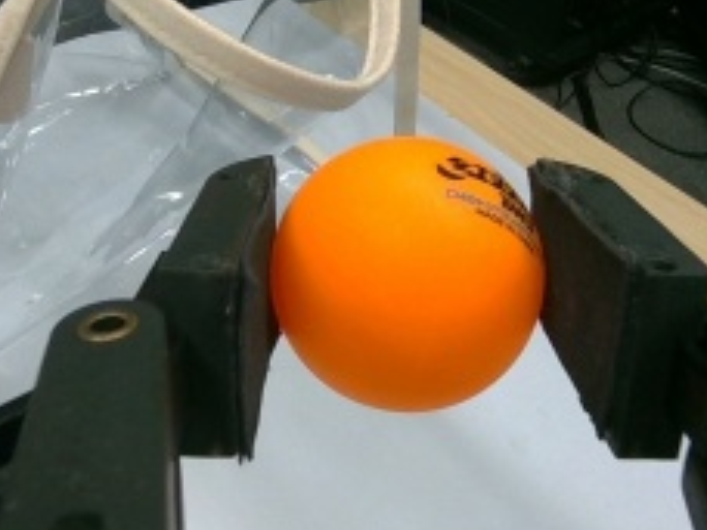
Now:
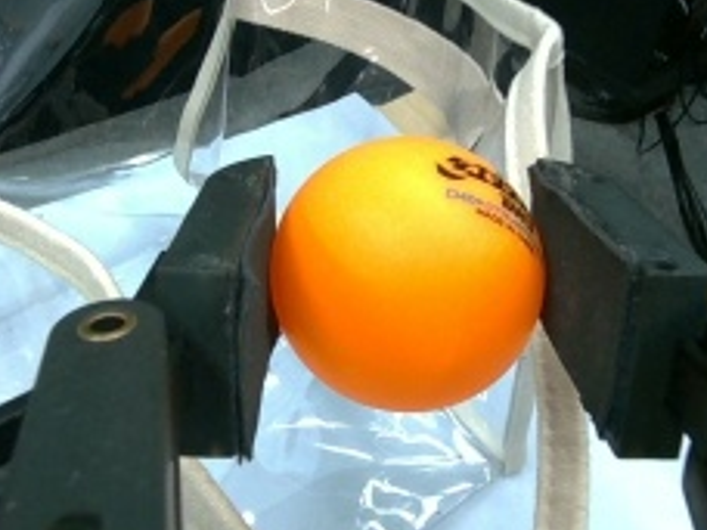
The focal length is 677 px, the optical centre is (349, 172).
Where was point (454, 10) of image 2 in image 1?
out of view
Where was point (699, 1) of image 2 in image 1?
out of view
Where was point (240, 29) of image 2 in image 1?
out of view
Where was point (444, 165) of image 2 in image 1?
on the gripper
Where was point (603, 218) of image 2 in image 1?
on the gripper
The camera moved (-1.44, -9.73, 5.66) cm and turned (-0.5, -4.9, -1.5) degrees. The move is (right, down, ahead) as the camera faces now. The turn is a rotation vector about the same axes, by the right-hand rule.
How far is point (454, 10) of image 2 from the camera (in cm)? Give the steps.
Same point in image 1: out of view, so can't triangulate
Estimated depth ≈ 24.4 cm
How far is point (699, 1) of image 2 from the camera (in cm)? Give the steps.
Same point in image 1: out of view, so can't triangulate
Estimated depth ≈ 159.0 cm
